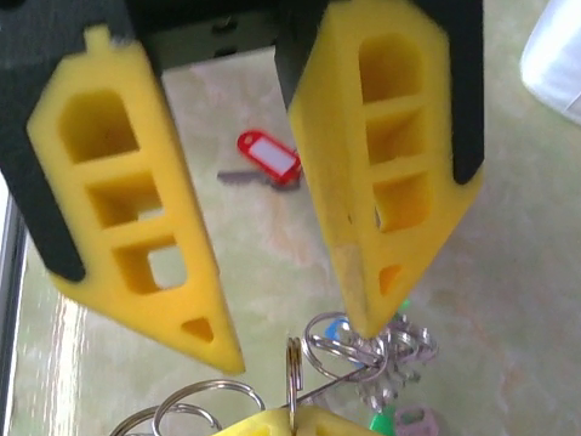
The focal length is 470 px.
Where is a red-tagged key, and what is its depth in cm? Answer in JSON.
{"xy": [279, 160], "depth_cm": 30.2}
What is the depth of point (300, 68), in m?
0.101
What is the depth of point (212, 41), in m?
0.115
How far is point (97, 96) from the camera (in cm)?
7.2
